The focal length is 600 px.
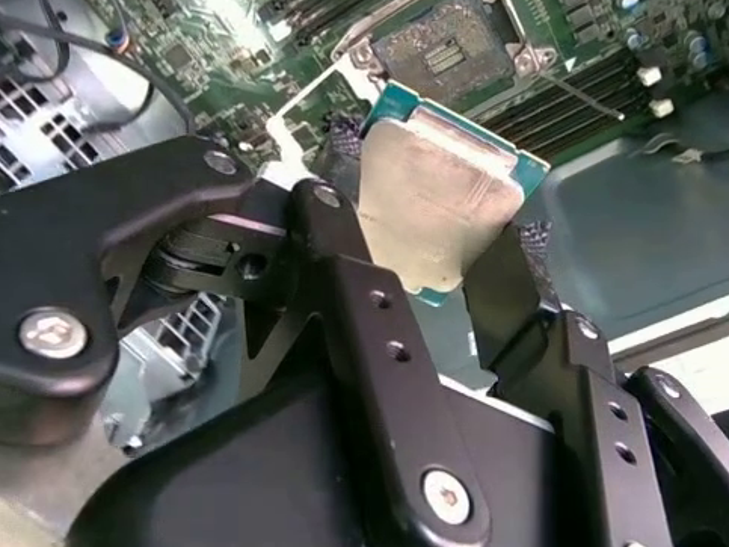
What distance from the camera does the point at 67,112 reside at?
34.9cm

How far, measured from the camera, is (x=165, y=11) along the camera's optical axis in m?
0.30

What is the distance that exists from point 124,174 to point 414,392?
0.05 meters

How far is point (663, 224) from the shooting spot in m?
0.27

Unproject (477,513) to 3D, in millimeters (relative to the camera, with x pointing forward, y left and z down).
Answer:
(63, -12, 25)

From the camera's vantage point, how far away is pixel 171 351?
347 mm

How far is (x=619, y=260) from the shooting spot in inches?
10.59

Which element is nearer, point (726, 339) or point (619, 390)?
point (619, 390)

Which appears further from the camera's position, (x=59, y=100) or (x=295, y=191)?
(x=59, y=100)

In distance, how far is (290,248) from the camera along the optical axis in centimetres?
10.6

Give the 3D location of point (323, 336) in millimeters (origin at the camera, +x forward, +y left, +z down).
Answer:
(87, 6, 9)

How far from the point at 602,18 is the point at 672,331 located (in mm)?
166

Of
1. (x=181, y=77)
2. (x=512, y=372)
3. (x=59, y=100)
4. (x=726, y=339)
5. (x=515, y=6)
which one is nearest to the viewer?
(x=512, y=372)

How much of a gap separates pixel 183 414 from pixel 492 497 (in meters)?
0.32

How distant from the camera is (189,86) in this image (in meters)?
0.33

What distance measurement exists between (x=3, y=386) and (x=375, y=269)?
0.170 ft

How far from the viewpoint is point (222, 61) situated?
1.041 feet

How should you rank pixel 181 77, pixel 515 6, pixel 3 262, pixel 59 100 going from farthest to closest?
pixel 59 100, pixel 181 77, pixel 515 6, pixel 3 262

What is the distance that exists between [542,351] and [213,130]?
0.892ft

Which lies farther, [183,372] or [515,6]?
[183,372]

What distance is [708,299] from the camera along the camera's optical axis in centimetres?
21.4

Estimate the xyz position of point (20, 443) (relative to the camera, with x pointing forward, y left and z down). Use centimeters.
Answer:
(6.2, 3.5, 1.7)

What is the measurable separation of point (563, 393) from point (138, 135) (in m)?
0.33
